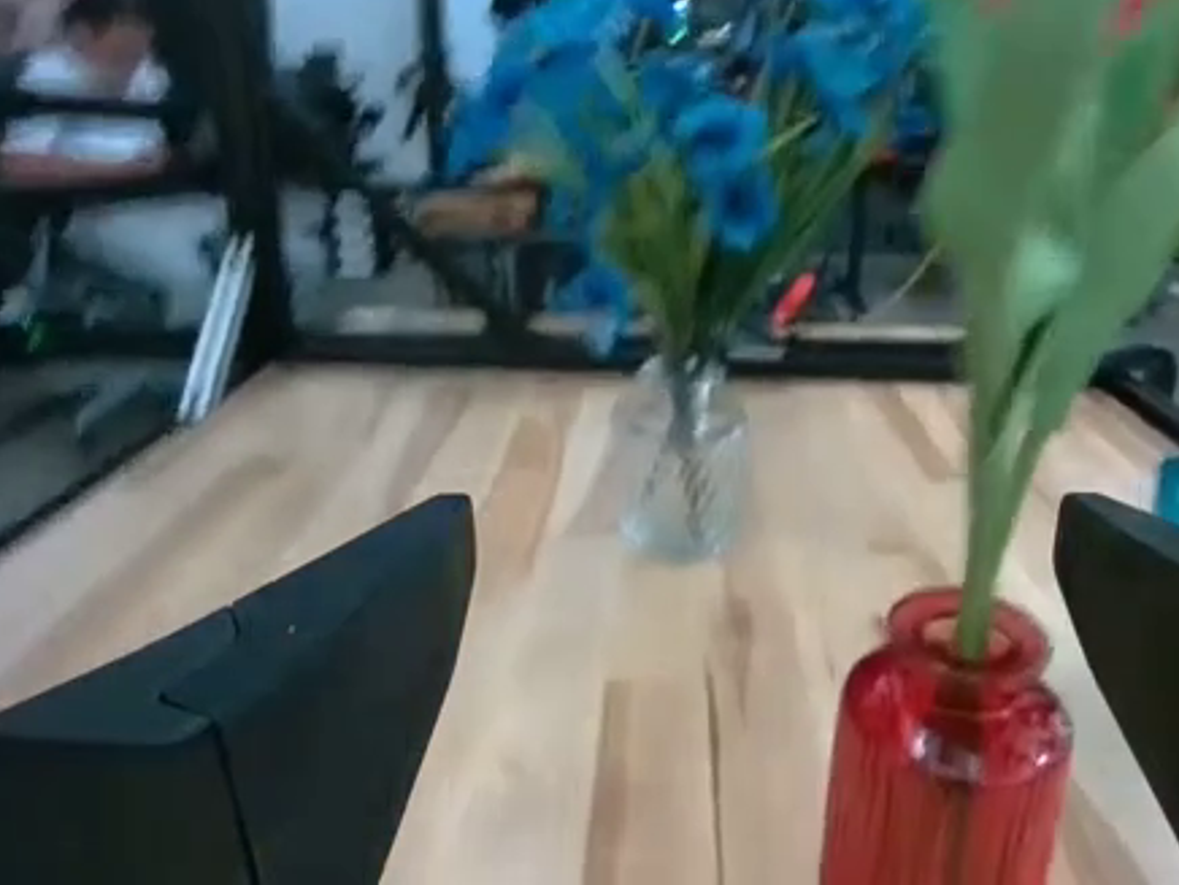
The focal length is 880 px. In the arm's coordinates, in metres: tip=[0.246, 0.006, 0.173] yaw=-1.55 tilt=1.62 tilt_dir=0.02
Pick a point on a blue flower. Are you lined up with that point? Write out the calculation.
Blue flower: at (717, 128)
Where the gripper would land if lowered straight down: below the image
Error right in the image ≈ -0.007 m
Error up in the image ≈ 0.263 m
Image right, in the arm's axes = (cos(yaw), sin(yaw)) = (cos(-1.55), sin(-1.55)) = (0.021, -1.000)
Image up, in the arm's axes = (-sin(yaw), cos(yaw)) = (1.000, 0.021)
Move = error right × image right + error up × image up = -0.007 × (0.021, -1.000) + 0.263 × (1.000, 0.021) = (0.263, 0.013) m
Target = tip + move = (0.246, 0.006) + (0.263, 0.013) = (0.509, 0.019) m
Length of the move = √(0.263² + 0.013²) = 0.263 m
Lined up (within 0.02 m)? 0.263 ≥ 0.02, so no
